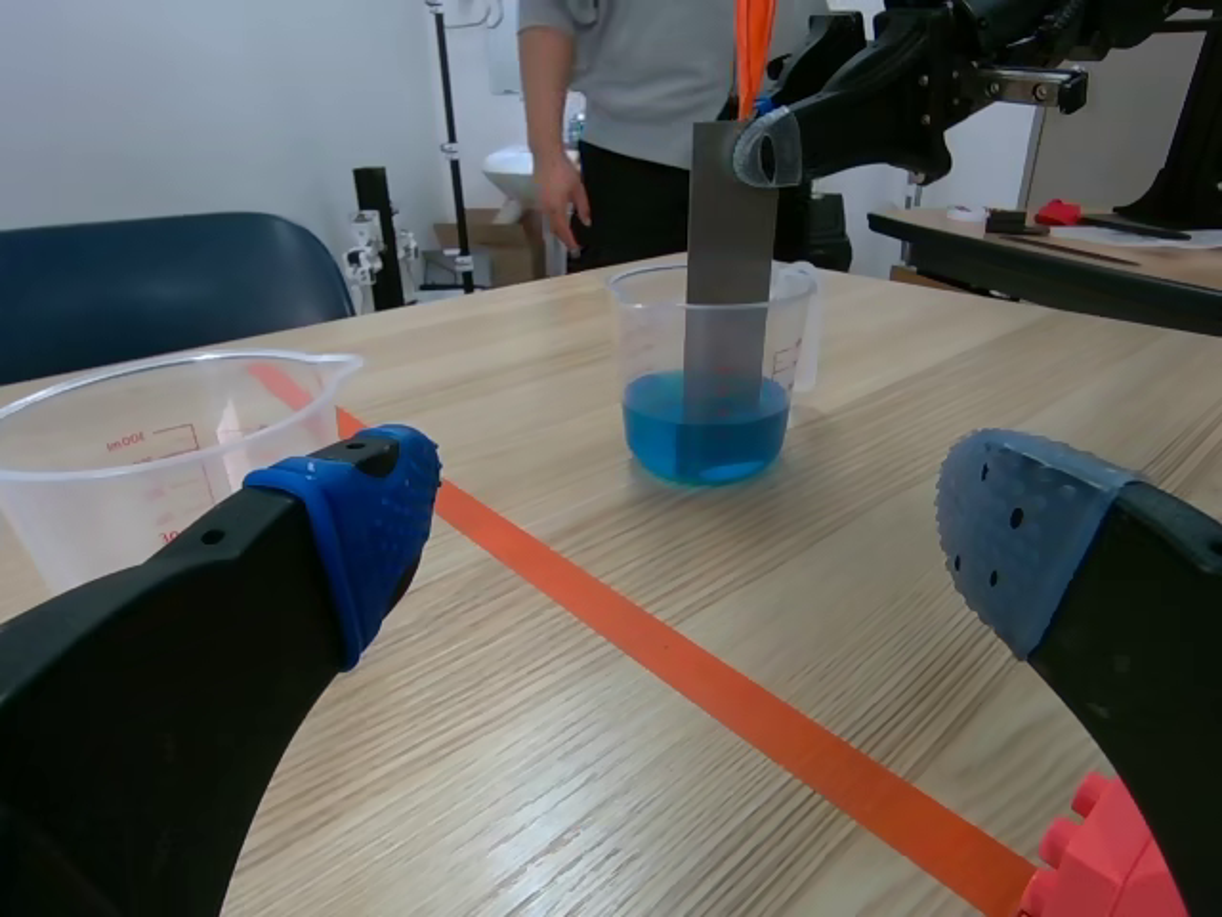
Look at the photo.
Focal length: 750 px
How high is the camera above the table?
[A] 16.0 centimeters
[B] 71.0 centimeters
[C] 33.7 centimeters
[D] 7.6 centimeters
A
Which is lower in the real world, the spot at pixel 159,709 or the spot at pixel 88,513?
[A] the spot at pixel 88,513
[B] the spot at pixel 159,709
A
